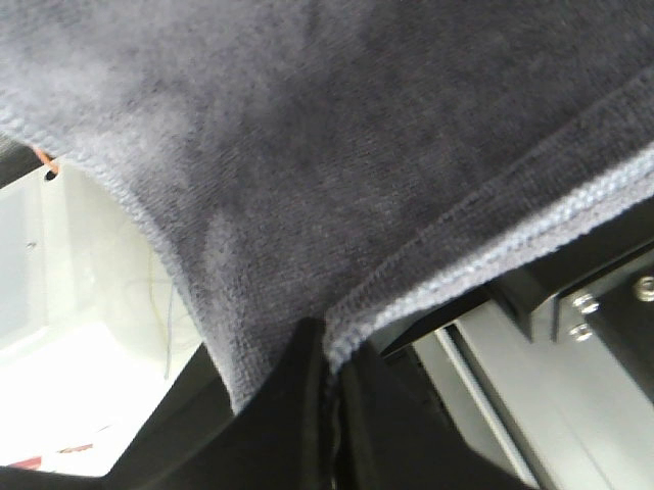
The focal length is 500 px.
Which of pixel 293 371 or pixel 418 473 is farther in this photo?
pixel 293 371

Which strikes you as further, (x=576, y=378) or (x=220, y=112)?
(x=576, y=378)

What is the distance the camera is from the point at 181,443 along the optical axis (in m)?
0.248

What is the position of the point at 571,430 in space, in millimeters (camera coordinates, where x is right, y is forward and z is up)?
(156, 321, -131)

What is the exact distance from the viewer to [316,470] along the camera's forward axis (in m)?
0.063

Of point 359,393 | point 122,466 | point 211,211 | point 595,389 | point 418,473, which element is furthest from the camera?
point 595,389

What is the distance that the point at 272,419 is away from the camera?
76 mm

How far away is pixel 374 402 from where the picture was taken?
0.266 ft

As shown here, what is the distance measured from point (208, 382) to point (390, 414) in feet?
0.672

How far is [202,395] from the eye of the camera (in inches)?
10.19

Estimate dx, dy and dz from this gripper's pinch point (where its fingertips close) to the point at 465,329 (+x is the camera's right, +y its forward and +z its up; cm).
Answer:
(10.2, 24.8, -4.6)

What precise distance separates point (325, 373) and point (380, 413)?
2.5 centimetres

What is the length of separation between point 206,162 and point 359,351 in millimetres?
82

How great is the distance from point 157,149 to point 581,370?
1.006 ft

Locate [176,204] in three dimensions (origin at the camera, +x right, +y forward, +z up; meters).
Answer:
(-0.044, 0.150, 0.005)

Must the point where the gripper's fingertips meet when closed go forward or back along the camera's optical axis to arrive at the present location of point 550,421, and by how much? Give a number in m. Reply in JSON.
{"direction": "forward", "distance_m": 0.208}

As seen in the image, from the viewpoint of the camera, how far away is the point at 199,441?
0.248 metres

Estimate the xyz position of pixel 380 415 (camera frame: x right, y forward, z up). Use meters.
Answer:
(0.008, 0.077, -0.029)

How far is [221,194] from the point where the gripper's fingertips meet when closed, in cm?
5.8

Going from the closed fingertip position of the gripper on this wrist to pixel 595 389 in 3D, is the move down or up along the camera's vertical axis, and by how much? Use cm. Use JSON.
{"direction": "down", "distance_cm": 7.5}

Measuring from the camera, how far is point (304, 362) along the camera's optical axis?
9.4 cm

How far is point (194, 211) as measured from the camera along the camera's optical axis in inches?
5.88

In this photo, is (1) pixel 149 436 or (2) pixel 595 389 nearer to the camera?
(1) pixel 149 436

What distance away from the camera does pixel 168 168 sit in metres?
0.153

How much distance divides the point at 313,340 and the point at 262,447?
36 millimetres

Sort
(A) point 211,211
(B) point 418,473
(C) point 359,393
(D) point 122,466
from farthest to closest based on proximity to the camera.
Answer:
(D) point 122,466 → (A) point 211,211 → (C) point 359,393 → (B) point 418,473
